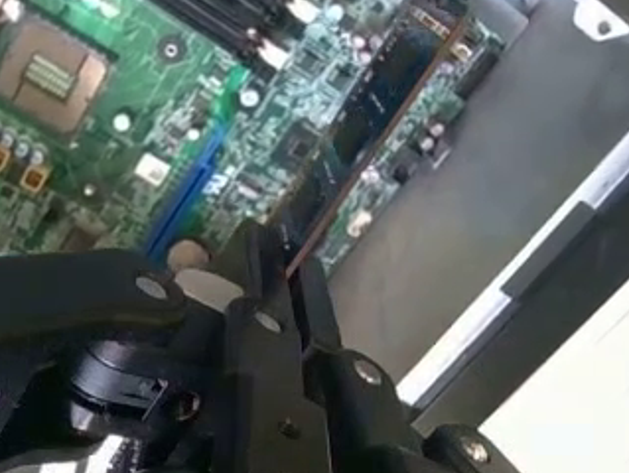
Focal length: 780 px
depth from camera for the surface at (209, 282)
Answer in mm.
Its depth is about 126 millimetres.

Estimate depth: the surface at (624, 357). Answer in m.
Its depth is about 0.439 metres.

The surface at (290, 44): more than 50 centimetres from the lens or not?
No.

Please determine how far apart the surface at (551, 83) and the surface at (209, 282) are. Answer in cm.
Looks like 21.6 centimetres.

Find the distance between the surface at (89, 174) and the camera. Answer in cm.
The surface at (89, 174) sits about 35.3 centimetres away.

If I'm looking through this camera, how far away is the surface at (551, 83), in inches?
Close to 12.0 inches.

